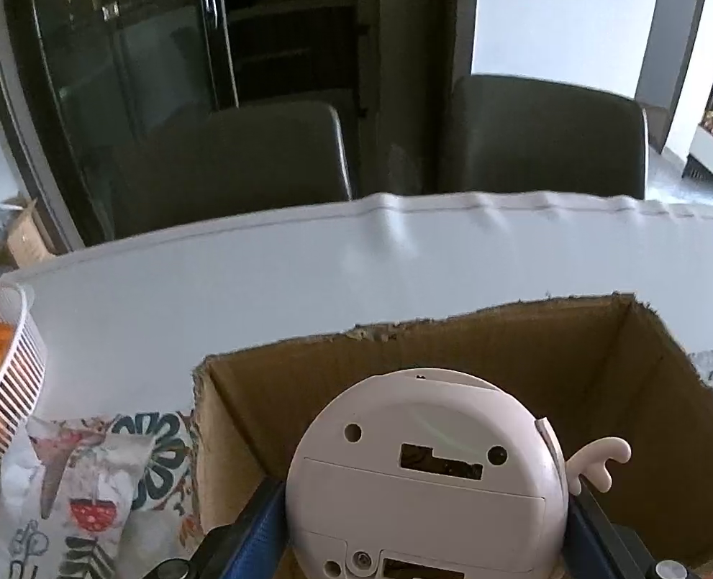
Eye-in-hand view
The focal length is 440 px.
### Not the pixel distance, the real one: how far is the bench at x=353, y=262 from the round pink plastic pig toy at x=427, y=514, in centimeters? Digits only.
40.4

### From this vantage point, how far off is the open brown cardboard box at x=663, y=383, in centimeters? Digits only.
19.3

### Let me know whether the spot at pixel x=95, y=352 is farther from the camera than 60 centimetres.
No.

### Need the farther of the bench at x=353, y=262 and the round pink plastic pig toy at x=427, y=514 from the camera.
bench

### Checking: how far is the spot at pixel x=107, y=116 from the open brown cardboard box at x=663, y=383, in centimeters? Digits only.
168.4

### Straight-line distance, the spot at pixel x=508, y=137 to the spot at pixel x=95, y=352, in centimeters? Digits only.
68.2

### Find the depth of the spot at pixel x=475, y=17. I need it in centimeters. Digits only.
108.2

